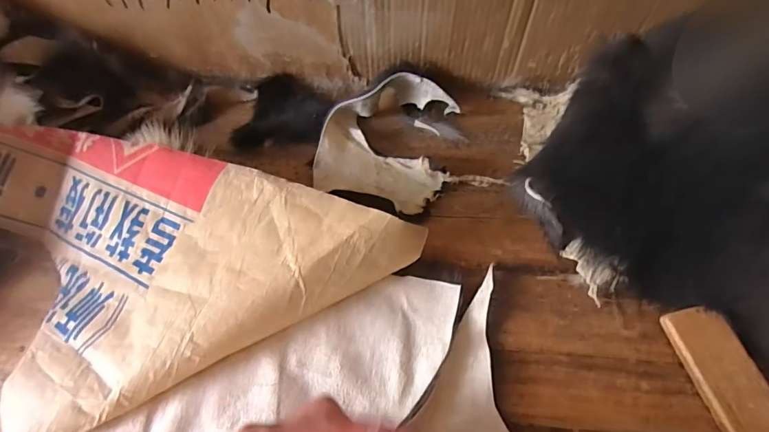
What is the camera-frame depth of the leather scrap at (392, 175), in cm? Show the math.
Edges: (432, 81), (396, 210)
Physical span across the view ≈ 14.2 cm
Span in pixels = sqrt((432 - 396)^2 + (210 - 81)^2) = 134 px
Focal length ≈ 420 px
Distance from the camera = focal length * physical span / span in pixels = 420 * 14.2 / 134 = 44.5 cm
